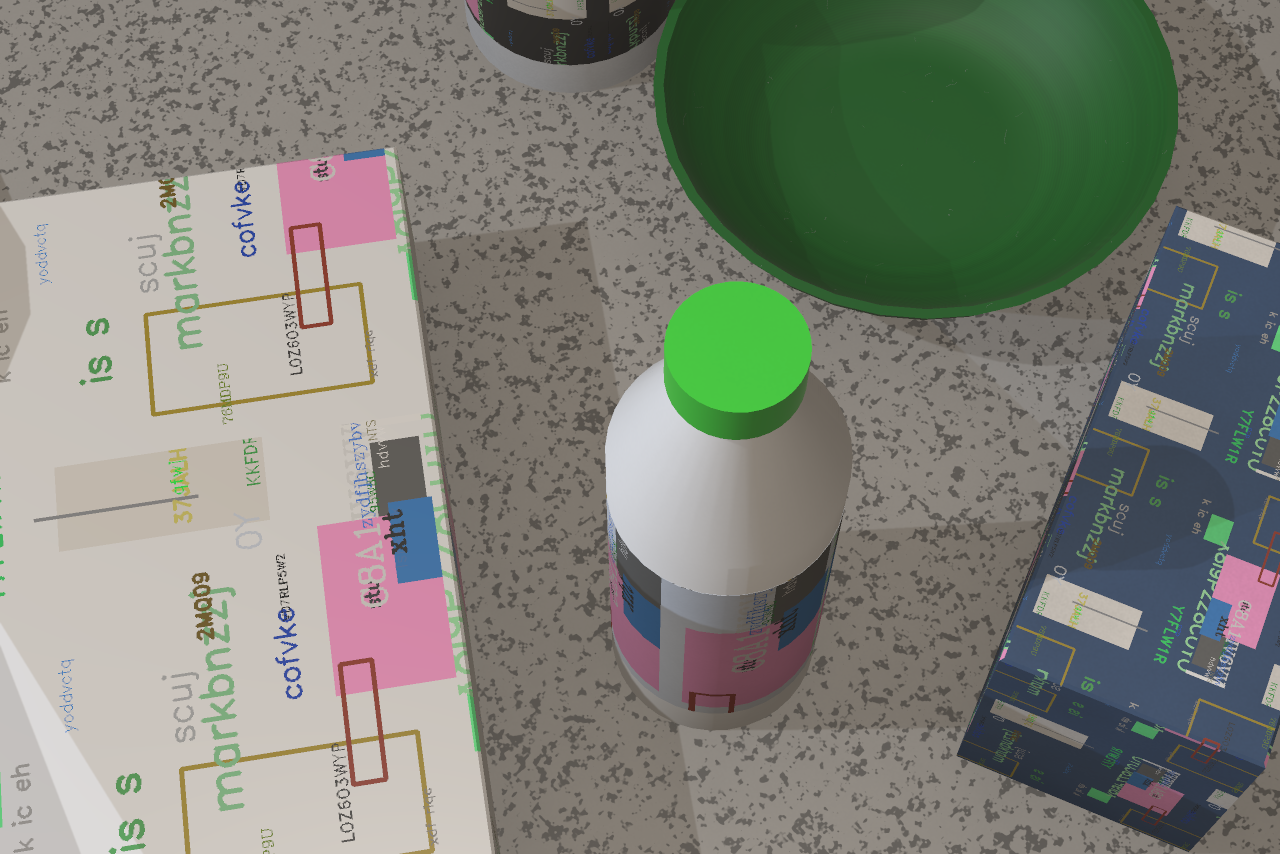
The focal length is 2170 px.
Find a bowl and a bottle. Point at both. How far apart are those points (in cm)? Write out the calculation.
Bowl: at (918, 141), depth ~ 65.9 cm
Bottle: at (724, 510), depth ~ 46.5 cm
Difference in the image plane ~ 12.4 cm
Depth difference = 65.9 - 46.5 = 19.4 cm
Straight-line distance = sqrt(difference in the image plane**2 + depth difference**2) = sqrt(12.4**2 + 19.4**2) = 23.0 cm
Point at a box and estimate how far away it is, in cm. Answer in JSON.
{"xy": [1158, 561], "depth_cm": 52.0}
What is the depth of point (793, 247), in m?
0.635
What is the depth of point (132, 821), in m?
0.519
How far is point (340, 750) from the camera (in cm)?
52.7
